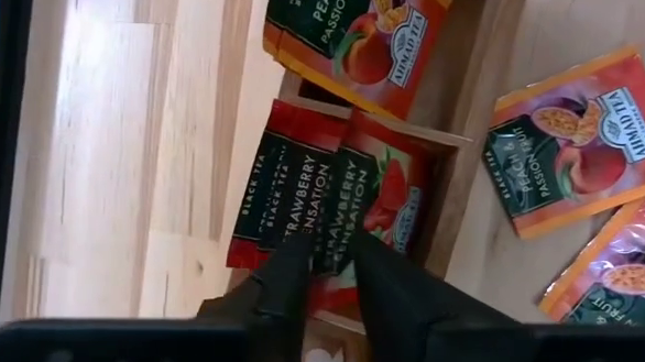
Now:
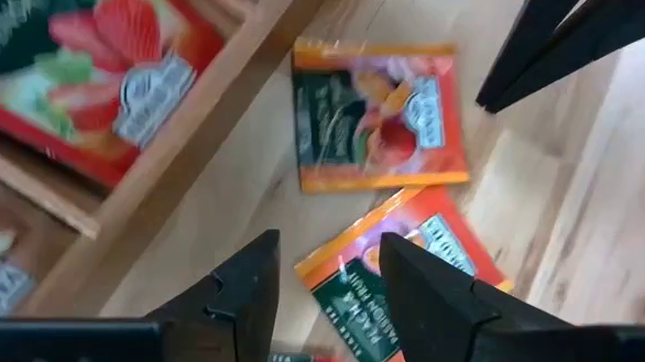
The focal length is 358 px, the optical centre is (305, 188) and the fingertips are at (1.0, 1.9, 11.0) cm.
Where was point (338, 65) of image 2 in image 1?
[515, 115]
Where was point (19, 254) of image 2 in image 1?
out of view
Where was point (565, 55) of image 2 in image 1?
out of view
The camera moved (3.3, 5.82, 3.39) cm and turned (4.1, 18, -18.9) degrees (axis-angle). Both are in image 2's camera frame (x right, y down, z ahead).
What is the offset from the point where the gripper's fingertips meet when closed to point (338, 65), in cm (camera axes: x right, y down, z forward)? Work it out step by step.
Match in image 1: (515, 115)
Lens distortion: small
Without the rotation = (515, 115) rotated by (-4.1, -18, 18.9) degrees = (391, 194)
Parallax in y = 194 - 65 = 129 px
Pixels from centre = 194 - 188 = 6 px
Depth = (focal length * move down - pixels from centre * move ahead) / parallax = (358 * 5.82 - 6 * 3.39) / 129 = (2083.56 - 20.34) / 129 = 2063.22 / 129 = 16.0 cm
Right of the camera = (x - centre x) * depth / focal length = (338 - 305) * 16.0 / 358 = 1.5 cm
Down from the camera = (y - centre y) * depth / focal length = (65 - 188) * 16.0 / 358 = -5.5 cm
From the fingertips = (right, down, depth) - fingertips = (1.5, -5.5, 16.0) - (1.0, 1.9, 11.0) = (0.5, -7.4, 5.0) cm
Between the fingers? no
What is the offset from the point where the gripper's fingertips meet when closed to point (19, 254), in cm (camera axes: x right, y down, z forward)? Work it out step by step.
Match in image 1: out of view, so can't triangulate
Depth by eye ≈ 10.0 cm
Right of the camera = (x - centre x) * depth / focal length = (19 - 305) * 10.0 / 358 = -8.0 cm
Down from the camera = (y - centre y) * depth / focal length = (254 - 188) * 10.0 / 358 = 1.8 cm
From the fingertips = (right, down, depth) - fingertips = (-8.0, 1.8, 10.0) - (1.0, 1.9, 11.0) = (-9.0, -0.1, -1.0) cm
Between the fingers? no
